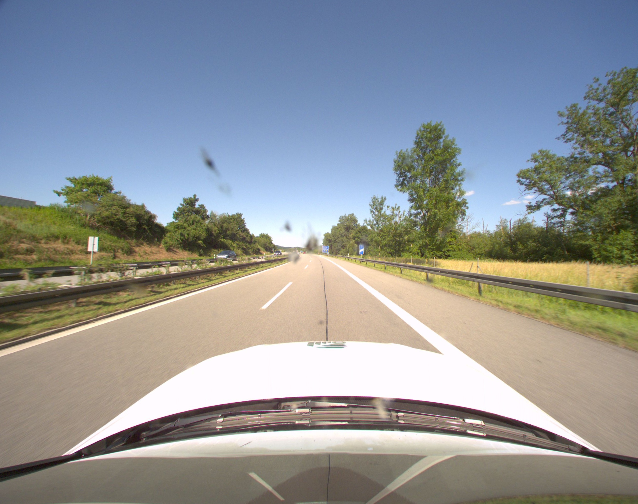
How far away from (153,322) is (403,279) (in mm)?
10733

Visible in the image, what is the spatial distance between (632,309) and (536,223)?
70.7 meters

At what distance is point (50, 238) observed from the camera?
2214 cm

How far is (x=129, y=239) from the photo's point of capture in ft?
105

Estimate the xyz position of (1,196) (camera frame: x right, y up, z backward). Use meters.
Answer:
(-30.74, 5.09, -22.79)

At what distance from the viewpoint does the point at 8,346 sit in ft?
13.6

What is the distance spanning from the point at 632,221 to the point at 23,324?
4927 centimetres

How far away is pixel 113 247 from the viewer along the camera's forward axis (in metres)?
27.3

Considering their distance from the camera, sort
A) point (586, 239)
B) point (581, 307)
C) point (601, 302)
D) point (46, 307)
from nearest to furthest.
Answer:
point (601, 302)
point (46, 307)
point (581, 307)
point (586, 239)

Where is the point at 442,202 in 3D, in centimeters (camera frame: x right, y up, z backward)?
(1281, 514, -2574)

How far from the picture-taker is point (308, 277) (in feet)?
48.8

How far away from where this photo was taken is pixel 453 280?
12.1 meters

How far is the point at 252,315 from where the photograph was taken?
19.4 ft

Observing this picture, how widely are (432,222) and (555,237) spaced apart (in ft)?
103

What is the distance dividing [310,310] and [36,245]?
27.7m

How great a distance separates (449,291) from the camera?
28.7ft

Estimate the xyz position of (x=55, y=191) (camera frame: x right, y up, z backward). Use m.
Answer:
(-34.86, 7.58, -31.03)

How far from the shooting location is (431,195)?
24.4m

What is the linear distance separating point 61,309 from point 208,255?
155ft

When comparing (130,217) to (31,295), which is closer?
(31,295)

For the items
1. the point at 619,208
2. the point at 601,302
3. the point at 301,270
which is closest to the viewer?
the point at 601,302

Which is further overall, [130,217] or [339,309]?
[130,217]

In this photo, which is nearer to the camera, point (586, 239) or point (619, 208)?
point (619, 208)
